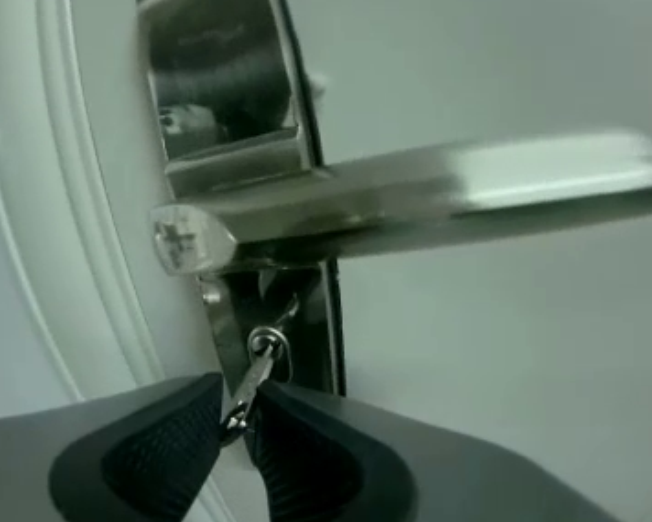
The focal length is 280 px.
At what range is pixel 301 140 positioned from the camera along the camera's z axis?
9.5cm

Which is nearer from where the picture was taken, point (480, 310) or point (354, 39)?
point (354, 39)

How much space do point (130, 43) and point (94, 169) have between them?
0.077 metres

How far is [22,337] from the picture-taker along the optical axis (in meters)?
0.185

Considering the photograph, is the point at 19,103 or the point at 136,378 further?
the point at 136,378

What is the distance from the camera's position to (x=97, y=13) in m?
0.086

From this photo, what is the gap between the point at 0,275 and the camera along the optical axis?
159mm

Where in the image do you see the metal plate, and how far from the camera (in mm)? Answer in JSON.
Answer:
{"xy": [217, 57], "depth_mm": 87}

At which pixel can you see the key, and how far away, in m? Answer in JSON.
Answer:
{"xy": [257, 359], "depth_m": 0.130}

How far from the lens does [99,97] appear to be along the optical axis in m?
0.105

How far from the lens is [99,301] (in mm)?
147

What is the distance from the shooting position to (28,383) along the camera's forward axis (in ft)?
0.662

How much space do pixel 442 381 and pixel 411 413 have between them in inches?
1.10

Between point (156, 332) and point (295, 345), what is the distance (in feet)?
0.321

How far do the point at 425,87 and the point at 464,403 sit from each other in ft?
0.516

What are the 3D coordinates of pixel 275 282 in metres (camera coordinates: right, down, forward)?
(-0.023, 0.010, 0.125)

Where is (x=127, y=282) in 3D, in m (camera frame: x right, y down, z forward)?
(-0.125, 0.016, 0.146)

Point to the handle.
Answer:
[456,187]

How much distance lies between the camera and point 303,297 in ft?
0.421
